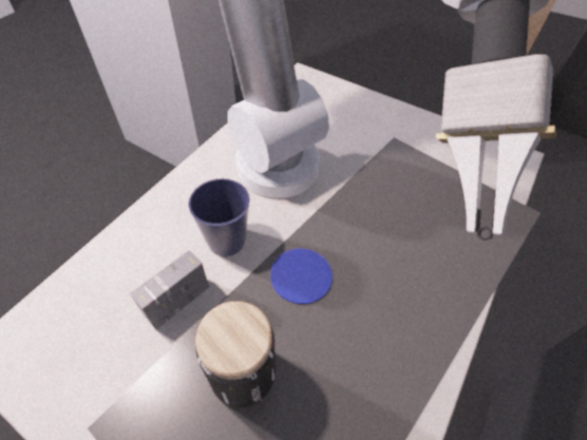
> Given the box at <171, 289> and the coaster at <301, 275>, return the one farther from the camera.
That's the coaster.
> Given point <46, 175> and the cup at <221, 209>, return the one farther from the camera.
That's point <46, 175>.
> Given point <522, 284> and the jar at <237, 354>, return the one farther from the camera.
That's point <522, 284>.
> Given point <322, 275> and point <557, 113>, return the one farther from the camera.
That's point <557, 113>.
